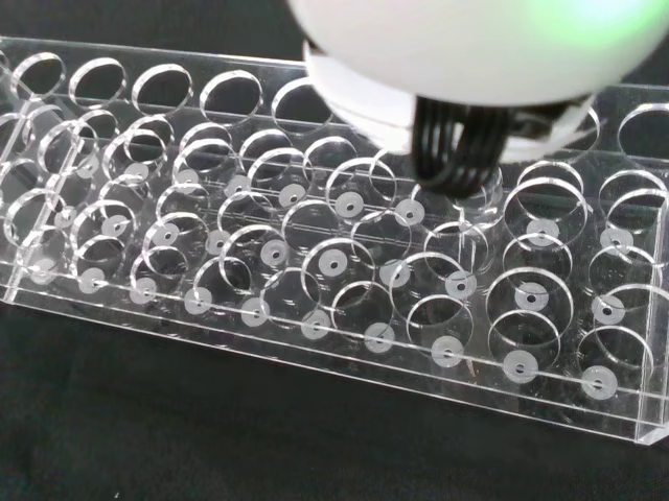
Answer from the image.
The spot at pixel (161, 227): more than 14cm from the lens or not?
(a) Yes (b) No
a

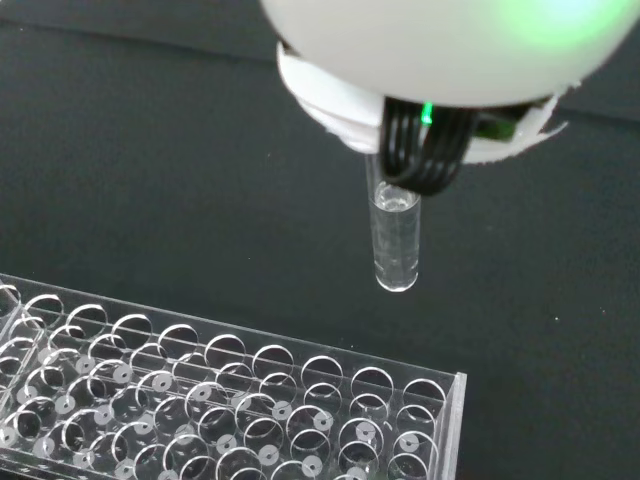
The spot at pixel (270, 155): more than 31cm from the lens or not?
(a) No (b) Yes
b

